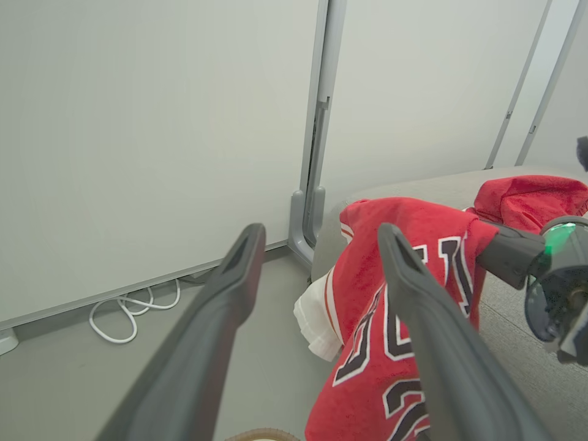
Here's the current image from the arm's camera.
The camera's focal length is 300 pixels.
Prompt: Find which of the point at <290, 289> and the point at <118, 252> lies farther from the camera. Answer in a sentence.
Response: Out of the point at <290, 289> and the point at <118, 252>, the one further from the camera is the point at <290, 289>.

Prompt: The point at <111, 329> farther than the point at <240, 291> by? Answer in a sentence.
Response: From the viewpoint, the point at <111, 329> is farther than the point at <240, 291> by approximately 634 millimetres.

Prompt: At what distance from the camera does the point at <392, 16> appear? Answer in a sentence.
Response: The z-distance from the camera to the point at <392, 16> is 746 millimetres.

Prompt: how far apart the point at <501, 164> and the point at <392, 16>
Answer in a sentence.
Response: The 3D distance between the point at <501, 164> and the point at <392, 16> comes to 1090 millimetres.

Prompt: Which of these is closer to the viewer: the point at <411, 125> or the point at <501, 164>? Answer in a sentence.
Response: Between the point at <411, 125> and the point at <501, 164>, the one more in the foreground is the point at <411, 125>.

